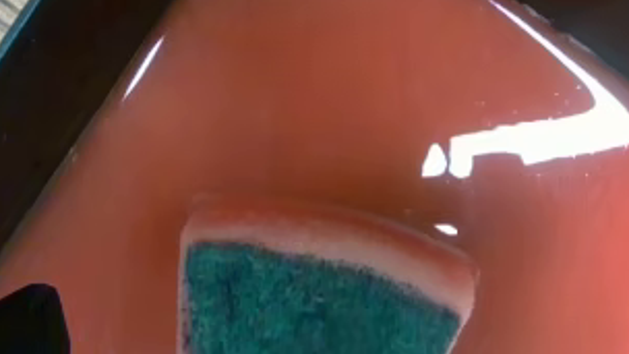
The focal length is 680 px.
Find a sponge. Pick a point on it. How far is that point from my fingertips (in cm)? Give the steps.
Where the fingertips would meet: pixel (386, 324), depth ~ 9.5 cm
Sponge: pixel (323, 295), depth ~ 10.8 cm
Forward = object depth - fingertip depth = 10.8 - 9.5 = 1.3 cm
Right of the fingertips ~ -1.0 cm
Down from the fingertips ~ 0.0 cm
Straight-line distance = sqrt(forward**2 + right**2 + down**2) = sqrt(1.3**2 + (-1.0)**2 + 0.0**2) = 1.6 cm
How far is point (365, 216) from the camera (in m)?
0.134
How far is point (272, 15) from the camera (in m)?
0.131
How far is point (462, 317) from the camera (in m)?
0.115
